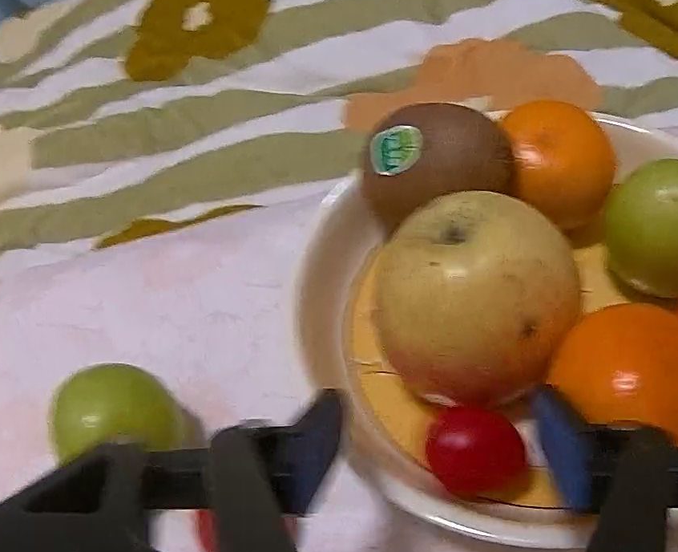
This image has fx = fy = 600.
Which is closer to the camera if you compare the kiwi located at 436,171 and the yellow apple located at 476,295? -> The yellow apple.
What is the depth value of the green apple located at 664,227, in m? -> 0.190 m.
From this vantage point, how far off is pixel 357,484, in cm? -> 20.6 cm.
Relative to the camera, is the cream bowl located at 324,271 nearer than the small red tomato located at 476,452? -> No.
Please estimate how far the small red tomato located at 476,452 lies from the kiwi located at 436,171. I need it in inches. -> 4.0 in.
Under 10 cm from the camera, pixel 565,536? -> No.
